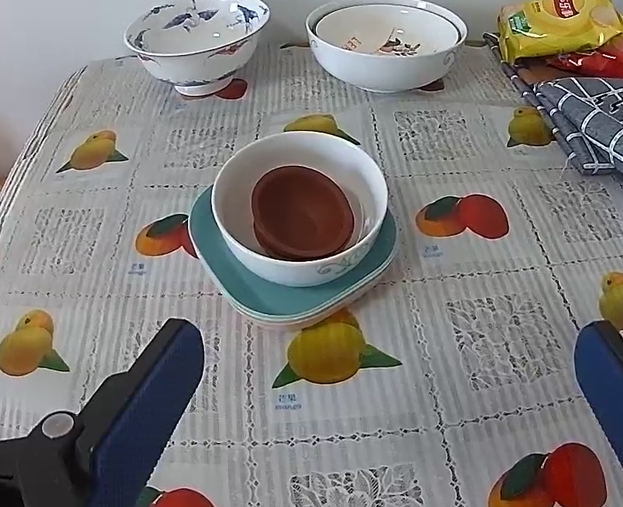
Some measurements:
- distance camera the spot at (224, 94)
A) 55.0 cm
B) 24.0 cm
C) 36.4 cm
D) 83.2 cm
- A
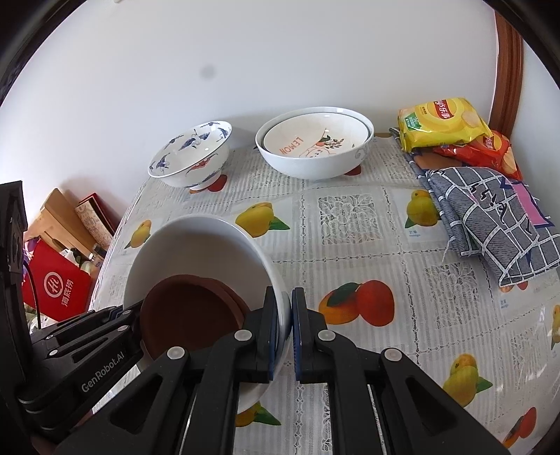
- distance camera the spot at (454, 256)
A) 46.9 cm
B) 102.0 cm
C) 221.7 cm
D) 21.6 cm
- D
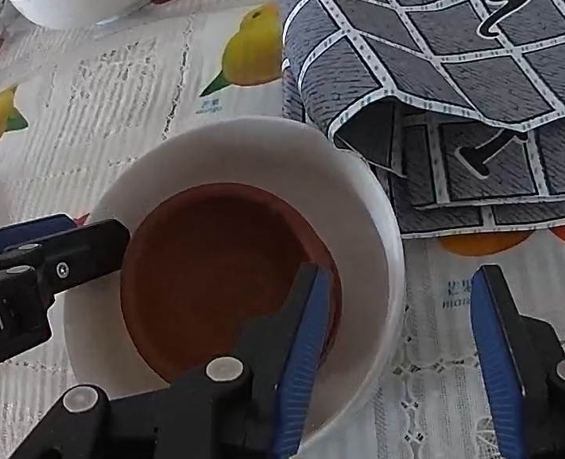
- distance camera the spot at (258, 139)
A) 24.5 cm
B) 48.5 cm
C) 17.4 cm
D) 34.4 cm
- C
